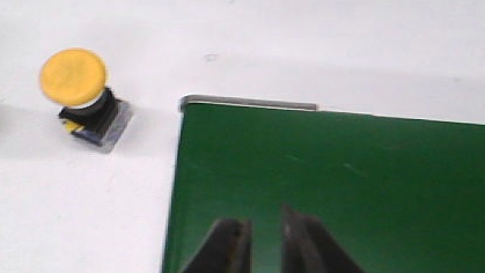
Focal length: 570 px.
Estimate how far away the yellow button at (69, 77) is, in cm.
32.8
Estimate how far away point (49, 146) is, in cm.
39.2
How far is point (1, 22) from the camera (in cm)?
43.5
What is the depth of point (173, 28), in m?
0.434
